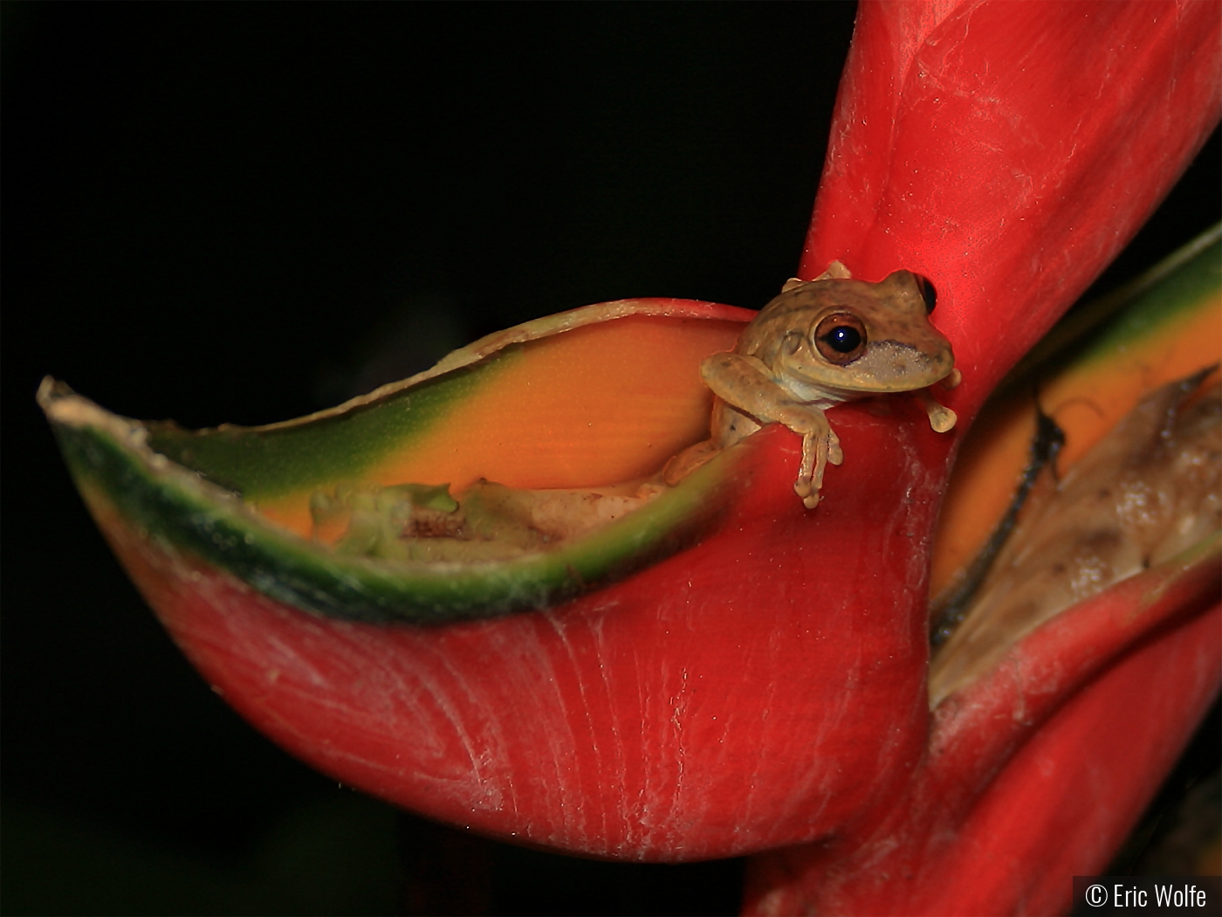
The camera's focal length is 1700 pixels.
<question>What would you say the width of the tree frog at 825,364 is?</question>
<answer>The estimated width of the tree frog at 825,364 is 18mm.</answer>
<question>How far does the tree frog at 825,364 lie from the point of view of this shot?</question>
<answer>The distance between the lens and the tree frog at 825,364 is 170mm.</answer>
